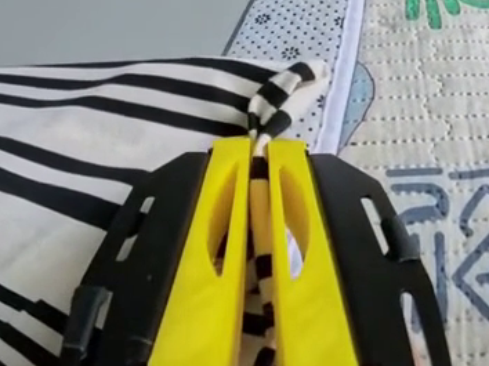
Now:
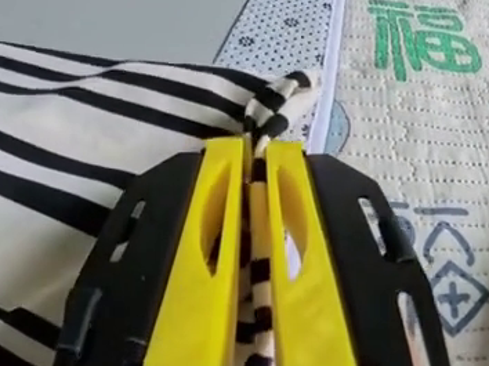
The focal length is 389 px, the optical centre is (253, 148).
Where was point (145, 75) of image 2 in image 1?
[153, 75]
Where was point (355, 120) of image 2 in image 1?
[382, 81]
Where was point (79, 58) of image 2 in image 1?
[96, 66]
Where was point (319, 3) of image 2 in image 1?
out of view
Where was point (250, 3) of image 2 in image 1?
out of view
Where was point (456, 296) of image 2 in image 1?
out of view
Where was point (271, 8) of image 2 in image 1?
out of view
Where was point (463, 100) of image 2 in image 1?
out of view
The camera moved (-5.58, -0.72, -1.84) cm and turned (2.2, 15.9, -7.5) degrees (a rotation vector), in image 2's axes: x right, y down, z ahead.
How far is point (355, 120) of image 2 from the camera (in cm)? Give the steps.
Same point in image 1: (382, 81)
Lens distortion: too large to triangulate
Depth by eye ≈ 27.0 cm
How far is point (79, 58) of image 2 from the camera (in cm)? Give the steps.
Same point in image 1: (96, 66)
Lens distortion: too large to triangulate
Depth by eye ≈ 27.5 cm
